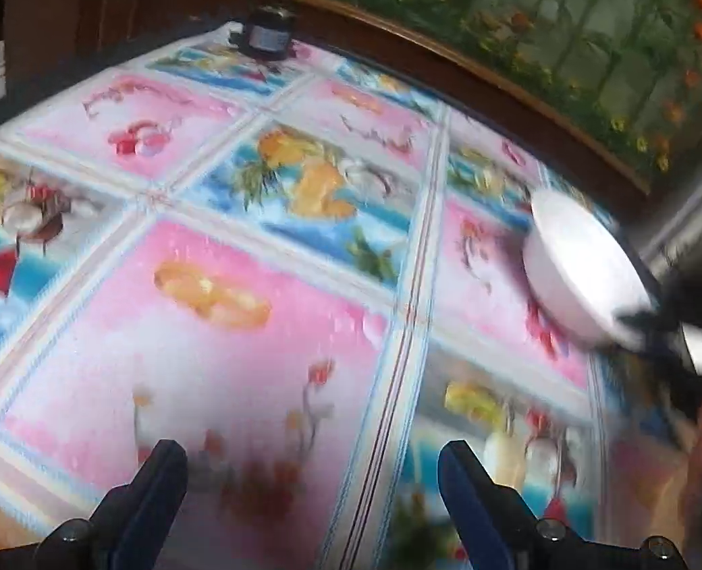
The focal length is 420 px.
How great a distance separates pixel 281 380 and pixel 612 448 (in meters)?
0.208

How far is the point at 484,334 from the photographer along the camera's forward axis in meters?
0.222

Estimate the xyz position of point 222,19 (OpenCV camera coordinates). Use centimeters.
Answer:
(-16.1, -36.6, 46.2)

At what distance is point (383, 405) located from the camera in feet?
0.545

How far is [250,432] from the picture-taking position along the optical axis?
138mm

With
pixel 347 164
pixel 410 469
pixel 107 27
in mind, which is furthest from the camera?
pixel 107 27

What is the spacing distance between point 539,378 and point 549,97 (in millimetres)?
1120

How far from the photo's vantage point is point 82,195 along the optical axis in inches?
7.09

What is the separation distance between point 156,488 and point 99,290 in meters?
0.103

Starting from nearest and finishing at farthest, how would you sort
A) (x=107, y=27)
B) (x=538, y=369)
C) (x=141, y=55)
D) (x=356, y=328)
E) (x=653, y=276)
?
(x=356, y=328), (x=538, y=369), (x=141, y=55), (x=653, y=276), (x=107, y=27)

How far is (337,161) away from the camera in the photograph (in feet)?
0.934

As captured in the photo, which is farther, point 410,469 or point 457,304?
point 457,304

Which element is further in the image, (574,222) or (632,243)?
(632,243)

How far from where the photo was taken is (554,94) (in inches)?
40.35

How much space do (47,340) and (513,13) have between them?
1.274 meters

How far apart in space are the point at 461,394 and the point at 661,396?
9.33 inches

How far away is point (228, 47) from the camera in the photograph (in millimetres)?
393

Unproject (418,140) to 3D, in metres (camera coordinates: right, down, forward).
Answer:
(0.065, -0.136, 0.372)

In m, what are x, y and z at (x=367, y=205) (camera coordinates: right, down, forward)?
(0.011, -0.050, 0.260)

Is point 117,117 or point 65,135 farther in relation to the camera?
point 117,117

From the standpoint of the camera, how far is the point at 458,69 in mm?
1006

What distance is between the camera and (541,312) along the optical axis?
26.2 centimetres

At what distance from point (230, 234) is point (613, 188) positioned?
130.6cm
